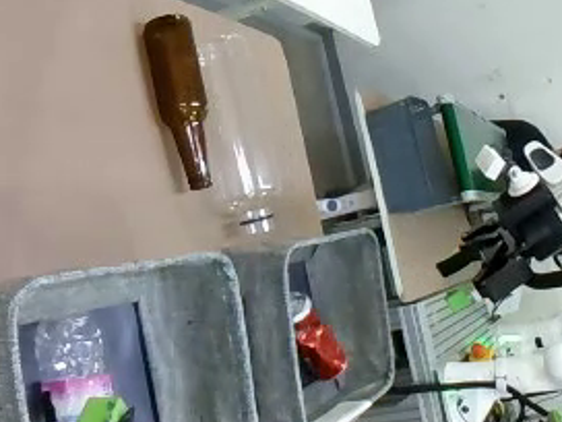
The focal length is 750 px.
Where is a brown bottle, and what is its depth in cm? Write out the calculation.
Position in the image: (170, 40)
Edge pixels: (164, 17), (200, 190)
Size in pixels = √((200 − 164)² + (190 − 17)²) = 177 px
Actual size ≈ 19.6 cm
Depth = focal length × actual size / size in pixels = 750 × 19.6 / 177 = 83.1 cm
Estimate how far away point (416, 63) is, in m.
3.789
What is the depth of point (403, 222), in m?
2.021
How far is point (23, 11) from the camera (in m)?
0.653
